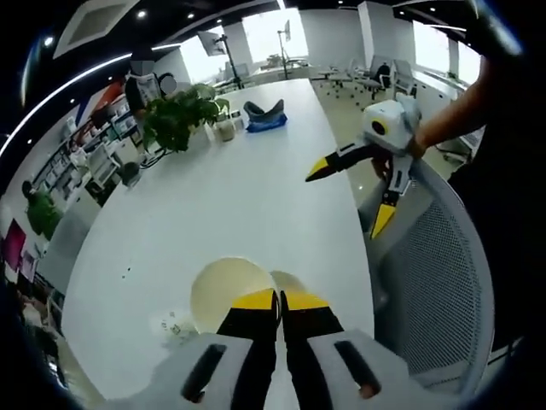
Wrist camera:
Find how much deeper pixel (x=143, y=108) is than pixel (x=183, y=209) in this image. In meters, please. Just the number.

0.511

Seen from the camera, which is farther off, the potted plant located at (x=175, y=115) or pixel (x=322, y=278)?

potted plant located at (x=175, y=115)

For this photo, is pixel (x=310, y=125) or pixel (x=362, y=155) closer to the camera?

pixel (x=362, y=155)

